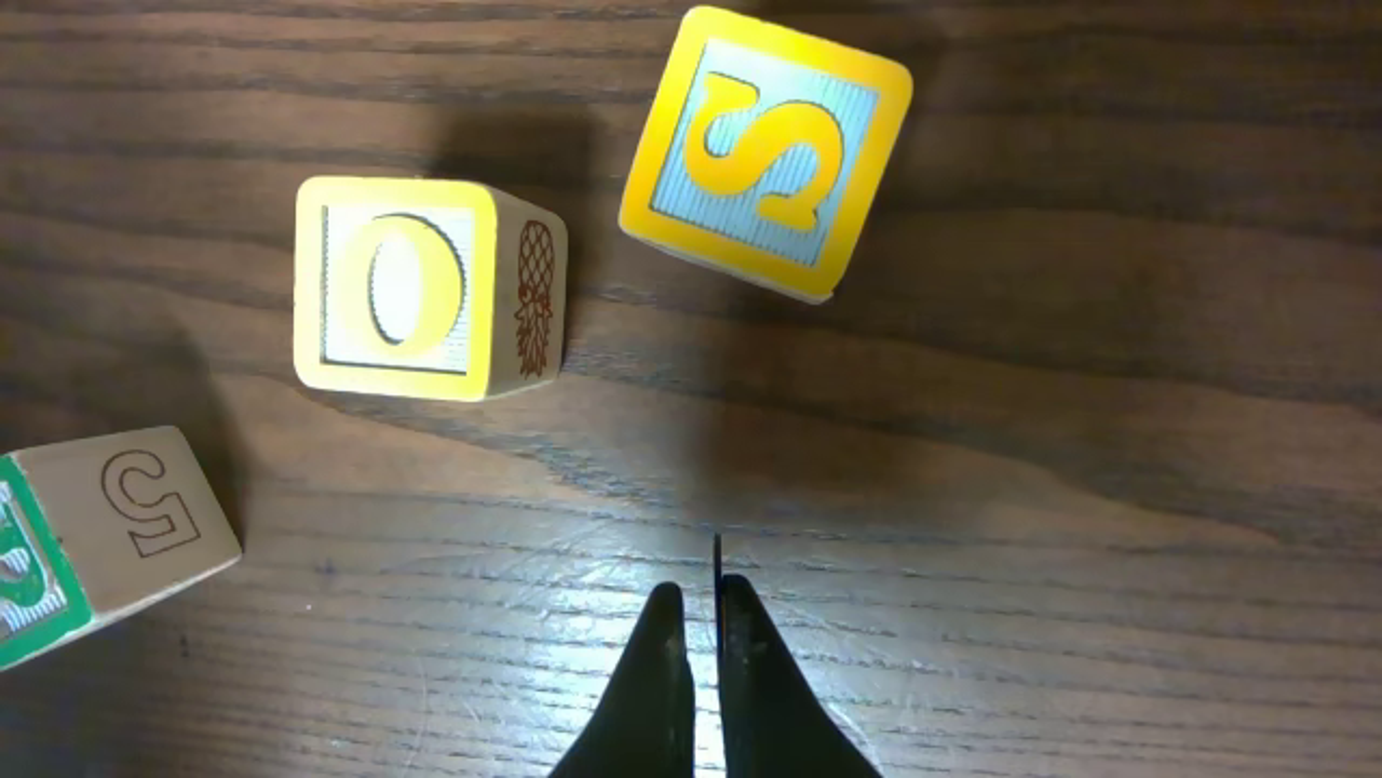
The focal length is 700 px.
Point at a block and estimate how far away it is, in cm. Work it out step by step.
Pixel: (428, 288)
Opposite edges: (296, 284), (563, 295)
Span in the image = √((563 − 296)² + (295 − 284)²) = 267 px
Real span ≈ 3.9 cm
Distance = focal length × real span ÷ span in the image = 700 × 3.9 ÷ 267 = 10.2 cm
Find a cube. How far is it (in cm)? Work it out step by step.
Pixel: (117, 532)
Opposite edges: (48, 446), (123, 614)
Span in the image = √((123 − 48)² + (614 − 446)²) = 184 px
Real span ≈ 3.0 cm
Distance = focal length × real span ÷ span in the image = 700 × 3.0 ÷ 184 = 11.4 cm
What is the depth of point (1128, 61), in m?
0.11
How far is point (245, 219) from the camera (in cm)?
13.2
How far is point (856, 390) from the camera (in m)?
0.12
